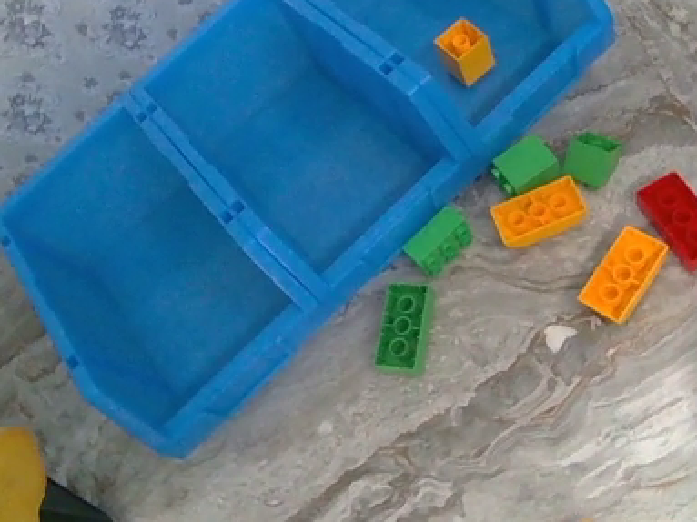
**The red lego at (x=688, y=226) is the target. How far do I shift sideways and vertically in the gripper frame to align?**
7.9 inches to the right and 6.1 inches down.

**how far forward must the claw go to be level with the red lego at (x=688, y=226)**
14.1 inches.

